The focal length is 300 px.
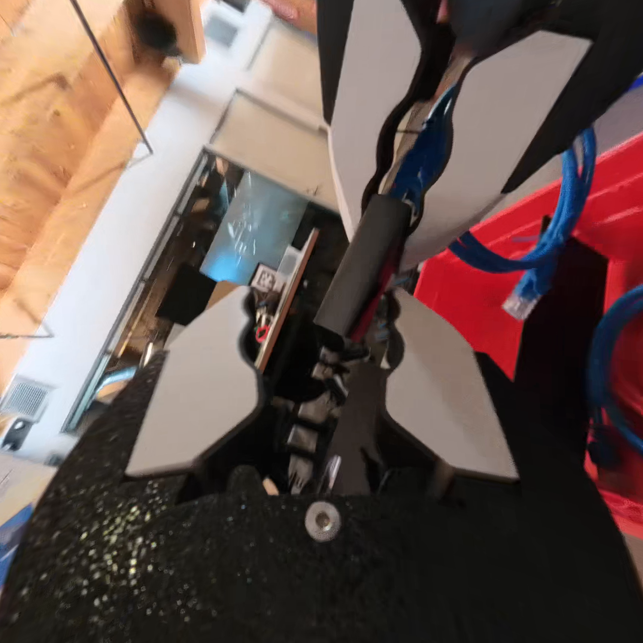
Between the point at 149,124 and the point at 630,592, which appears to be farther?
the point at 149,124

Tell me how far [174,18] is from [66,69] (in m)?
1.82

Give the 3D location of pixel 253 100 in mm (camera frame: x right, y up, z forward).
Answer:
(-920, 3003, 4001)

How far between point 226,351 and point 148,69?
5.07 metres

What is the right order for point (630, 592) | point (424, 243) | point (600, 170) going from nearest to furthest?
point (630, 592)
point (424, 243)
point (600, 170)

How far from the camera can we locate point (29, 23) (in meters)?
2.22

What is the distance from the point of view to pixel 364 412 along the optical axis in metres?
0.55

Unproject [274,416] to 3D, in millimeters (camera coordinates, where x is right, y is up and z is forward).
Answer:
(-304, -616, 1981)

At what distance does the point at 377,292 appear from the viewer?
127 mm

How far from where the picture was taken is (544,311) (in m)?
0.23

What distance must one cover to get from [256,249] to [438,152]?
3.99 m

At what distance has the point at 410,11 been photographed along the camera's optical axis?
8.6cm

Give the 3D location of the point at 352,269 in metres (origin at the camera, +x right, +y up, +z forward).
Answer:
(0.012, 0.020, 0.118)

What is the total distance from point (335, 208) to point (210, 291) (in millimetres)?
3014

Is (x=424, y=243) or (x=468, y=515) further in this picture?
(x=424, y=243)

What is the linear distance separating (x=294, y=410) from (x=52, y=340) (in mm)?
2755

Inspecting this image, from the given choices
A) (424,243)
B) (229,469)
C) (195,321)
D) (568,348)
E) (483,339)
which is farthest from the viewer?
(483,339)

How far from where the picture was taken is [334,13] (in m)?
0.09

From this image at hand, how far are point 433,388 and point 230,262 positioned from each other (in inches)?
158.09

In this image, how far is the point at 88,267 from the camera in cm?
337.1

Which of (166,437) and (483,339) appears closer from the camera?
(166,437)

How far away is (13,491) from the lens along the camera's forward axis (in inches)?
14.53

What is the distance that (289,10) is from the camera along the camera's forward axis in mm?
2813
